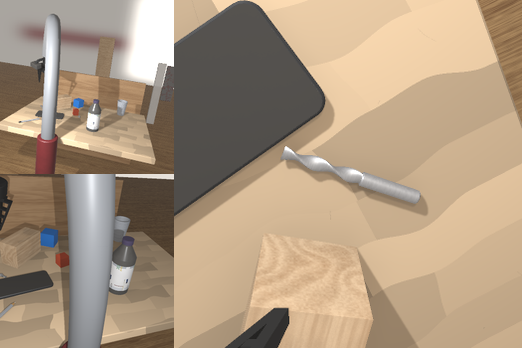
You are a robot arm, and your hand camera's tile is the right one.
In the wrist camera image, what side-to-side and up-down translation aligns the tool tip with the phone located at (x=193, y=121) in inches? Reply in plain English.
Approximately 4.8 in to the left and 2.0 in up.
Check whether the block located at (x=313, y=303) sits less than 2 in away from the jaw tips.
No
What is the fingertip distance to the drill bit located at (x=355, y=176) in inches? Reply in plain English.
Something like 5.8 in.
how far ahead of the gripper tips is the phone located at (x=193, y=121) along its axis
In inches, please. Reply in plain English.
4.5 in ahead.
